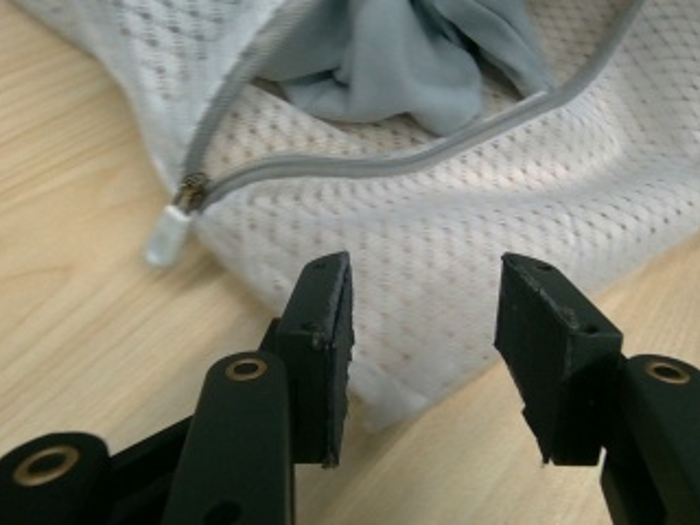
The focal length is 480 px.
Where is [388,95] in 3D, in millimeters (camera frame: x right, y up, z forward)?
(13, 55, 155)

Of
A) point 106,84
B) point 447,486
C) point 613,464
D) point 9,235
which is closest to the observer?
point 613,464

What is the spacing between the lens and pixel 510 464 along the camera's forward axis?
0.128 metres

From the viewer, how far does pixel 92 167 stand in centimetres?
16.2

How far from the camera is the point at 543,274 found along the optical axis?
87 mm

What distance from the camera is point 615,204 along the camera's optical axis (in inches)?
6.07

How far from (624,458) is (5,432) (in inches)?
5.50

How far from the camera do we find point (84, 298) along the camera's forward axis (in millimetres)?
142

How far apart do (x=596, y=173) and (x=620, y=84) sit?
44 mm

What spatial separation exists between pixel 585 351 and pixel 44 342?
5.36 inches

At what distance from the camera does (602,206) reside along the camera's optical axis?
0.503ft

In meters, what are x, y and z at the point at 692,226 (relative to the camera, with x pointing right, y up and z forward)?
(0.122, 0.013, 0.159)

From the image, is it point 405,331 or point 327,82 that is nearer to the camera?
point 405,331

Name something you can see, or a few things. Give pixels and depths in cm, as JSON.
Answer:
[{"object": "cloth", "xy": [403, 55], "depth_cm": 15.1}]

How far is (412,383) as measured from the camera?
12.2 cm

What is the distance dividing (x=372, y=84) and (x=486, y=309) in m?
0.080

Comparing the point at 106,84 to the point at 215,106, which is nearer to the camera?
the point at 215,106

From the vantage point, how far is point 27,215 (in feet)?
0.501
